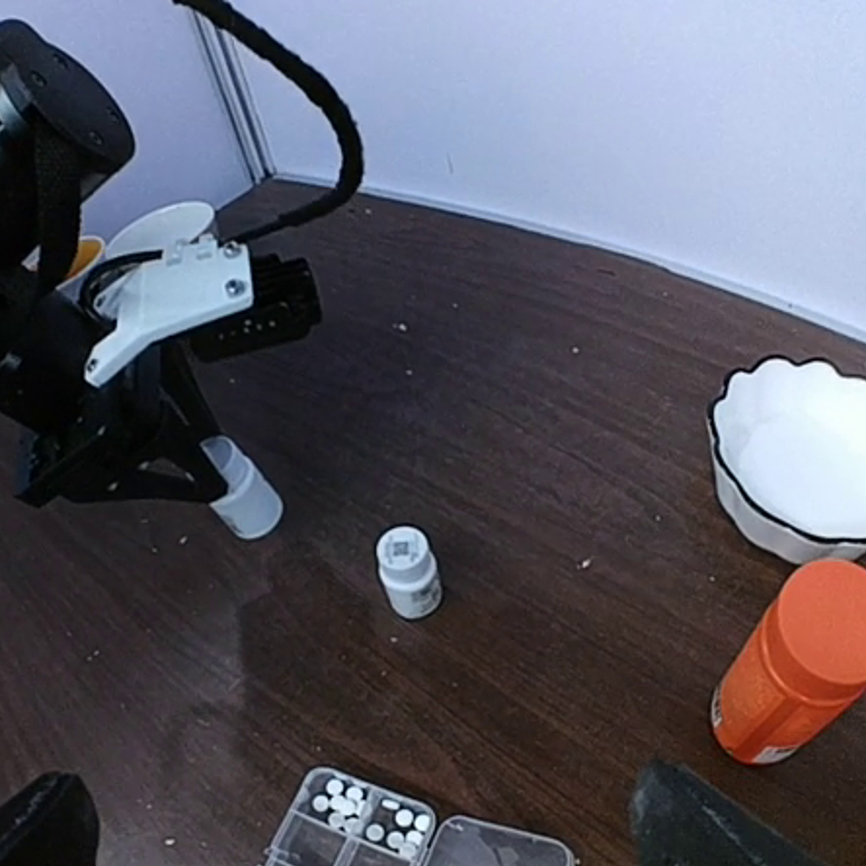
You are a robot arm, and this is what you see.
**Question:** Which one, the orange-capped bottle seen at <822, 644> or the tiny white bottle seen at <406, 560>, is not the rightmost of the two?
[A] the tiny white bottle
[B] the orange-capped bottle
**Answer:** [A] the tiny white bottle

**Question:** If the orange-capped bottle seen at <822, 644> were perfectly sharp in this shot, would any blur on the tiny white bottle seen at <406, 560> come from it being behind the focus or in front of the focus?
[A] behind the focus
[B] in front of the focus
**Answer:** [A] behind the focus

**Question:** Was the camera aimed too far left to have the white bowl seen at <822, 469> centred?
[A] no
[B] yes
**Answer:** [B] yes

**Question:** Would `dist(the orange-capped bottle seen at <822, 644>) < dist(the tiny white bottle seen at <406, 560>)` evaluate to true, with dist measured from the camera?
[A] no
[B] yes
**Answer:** [B] yes

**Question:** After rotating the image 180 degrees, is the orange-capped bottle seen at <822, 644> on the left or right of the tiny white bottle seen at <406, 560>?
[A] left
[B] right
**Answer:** [A] left

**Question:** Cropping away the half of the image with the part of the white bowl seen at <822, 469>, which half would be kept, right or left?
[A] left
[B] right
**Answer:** [A] left

